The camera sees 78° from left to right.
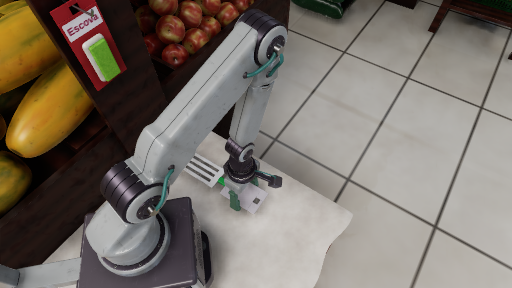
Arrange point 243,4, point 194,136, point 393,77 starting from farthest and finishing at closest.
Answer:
point 393,77 → point 243,4 → point 194,136

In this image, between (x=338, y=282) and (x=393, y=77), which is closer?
(x=338, y=282)

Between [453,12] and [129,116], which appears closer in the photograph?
[129,116]

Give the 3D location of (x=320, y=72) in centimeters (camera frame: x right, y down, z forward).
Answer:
(42.6, -47.2, 210.8)

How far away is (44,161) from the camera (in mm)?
765

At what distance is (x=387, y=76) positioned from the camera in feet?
6.820

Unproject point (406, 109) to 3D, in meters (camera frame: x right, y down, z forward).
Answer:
(0.906, -0.208, 1.922)

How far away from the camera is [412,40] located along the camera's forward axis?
227.5 cm

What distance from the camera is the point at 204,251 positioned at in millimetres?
734

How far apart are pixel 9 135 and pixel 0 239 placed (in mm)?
211

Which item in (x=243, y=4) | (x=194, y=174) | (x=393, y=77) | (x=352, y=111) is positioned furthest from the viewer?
(x=393, y=77)

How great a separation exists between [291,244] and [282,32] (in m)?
0.525

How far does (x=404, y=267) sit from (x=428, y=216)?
0.295 m

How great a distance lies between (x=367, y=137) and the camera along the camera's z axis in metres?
1.812

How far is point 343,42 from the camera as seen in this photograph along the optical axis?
2.273m

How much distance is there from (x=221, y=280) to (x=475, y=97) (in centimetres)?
198.0

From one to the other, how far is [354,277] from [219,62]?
1.274m

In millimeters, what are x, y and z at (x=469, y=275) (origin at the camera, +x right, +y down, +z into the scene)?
(933, 575, 1395)

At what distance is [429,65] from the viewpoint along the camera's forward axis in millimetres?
2130

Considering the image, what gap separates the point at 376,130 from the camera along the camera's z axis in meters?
1.838

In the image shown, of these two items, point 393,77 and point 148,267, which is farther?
point 393,77

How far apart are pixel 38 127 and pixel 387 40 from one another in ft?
7.383

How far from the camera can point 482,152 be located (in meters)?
1.746
